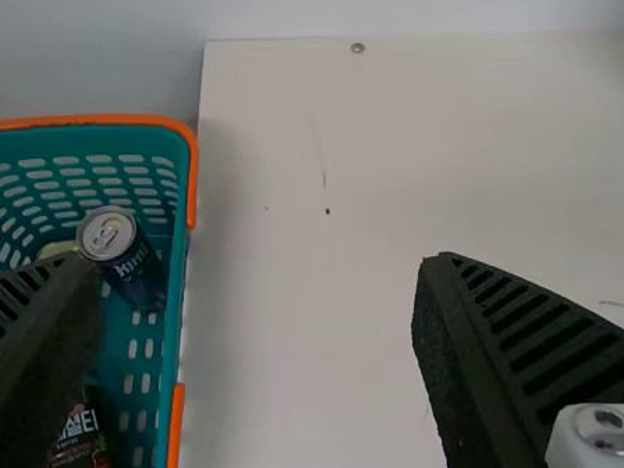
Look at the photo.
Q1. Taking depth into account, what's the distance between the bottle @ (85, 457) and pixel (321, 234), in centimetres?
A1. It comes to 28.8 centimetres.

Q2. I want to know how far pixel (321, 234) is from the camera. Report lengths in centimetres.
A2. About 49.7 centimetres from the camera.

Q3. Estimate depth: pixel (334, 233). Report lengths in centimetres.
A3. It's about 49.8 centimetres away.

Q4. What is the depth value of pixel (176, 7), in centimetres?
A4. 56.2 centimetres, roughly.

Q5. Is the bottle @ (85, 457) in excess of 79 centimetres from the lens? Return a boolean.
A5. false

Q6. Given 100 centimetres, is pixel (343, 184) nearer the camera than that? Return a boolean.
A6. true

